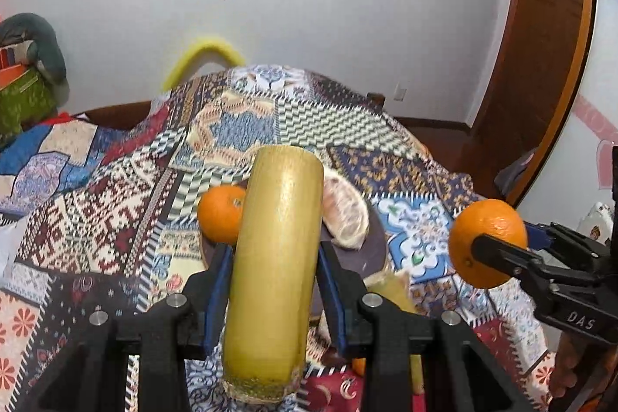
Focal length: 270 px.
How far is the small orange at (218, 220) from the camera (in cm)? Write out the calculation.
Physical size: about 5.6 cm
Edge pixels: (215, 243), (223, 185)
Size in the image = sqrt((223 - 215)^2 + (243 - 185)^2) = 59 px
Distance = focal length * physical size / size in the image = 270 * 5.6 / 59 = 25.6 cm
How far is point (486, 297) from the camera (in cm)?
22.4
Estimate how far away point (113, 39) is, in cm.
107.1
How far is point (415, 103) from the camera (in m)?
1.709
